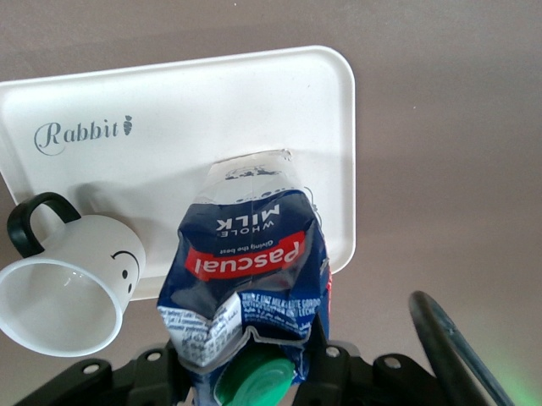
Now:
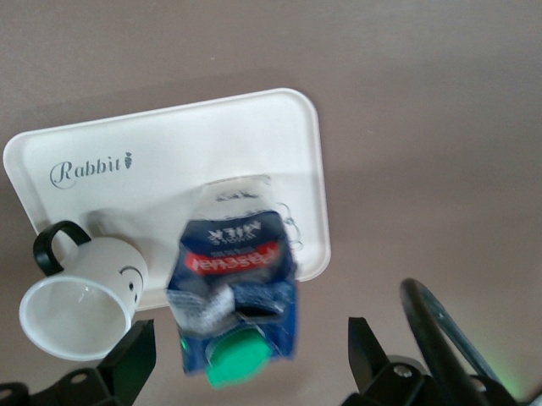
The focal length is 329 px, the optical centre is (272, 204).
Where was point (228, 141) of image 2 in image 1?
[247, 109]
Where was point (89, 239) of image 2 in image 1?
[78, 217]
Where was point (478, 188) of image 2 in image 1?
[531, 181]
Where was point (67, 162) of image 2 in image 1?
[55, 124]
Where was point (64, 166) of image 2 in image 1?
[52, 128]
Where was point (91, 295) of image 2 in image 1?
[79, 281]
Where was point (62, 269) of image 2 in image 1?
[43, 250]
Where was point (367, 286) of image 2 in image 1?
[392, 286]
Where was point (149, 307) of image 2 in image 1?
[145, 297]
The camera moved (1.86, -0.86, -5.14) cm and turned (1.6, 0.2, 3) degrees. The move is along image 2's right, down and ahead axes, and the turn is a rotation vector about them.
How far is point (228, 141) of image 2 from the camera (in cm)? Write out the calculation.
Same point in image 1: (247, 109)
Lens distortion: small
With the camera's turn undone = (247, 109) rotated by (-1.6, -0.2, -3) degrees = (241, 120)
Disparity in y = 120 - 141 = -21 px
Pixels from centre = 120 - 204 = -84 px
Depth = (focal length × move down - pixels from centre × move ahead) / disparity = (329 × (-0.86) - (-84) × (-5.14)) / (-21) = (-282.94 - 431.76) / (-21) = -714.7 / (-21) = 34.0 cm
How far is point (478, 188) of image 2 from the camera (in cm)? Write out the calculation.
Same point in image 1: (531, 181)
Lens distortion: small
With the camera's turn undone = (531, 181) rotated by (-1.6, -0.2, -3) degrees = (527, 177)
Disparity in x = 527 - 478 = 49 px
Pixels from centre = 527 - 272 = 255 px
Depth = (focal length × move right - pixels from centre × move ahead) / disparity = (329 × 1.86 - 255 × (-5.14)) / 49 = (611.94 - (-1310.7)) / 49 = 1922.64 / 49 = 39.2 cm
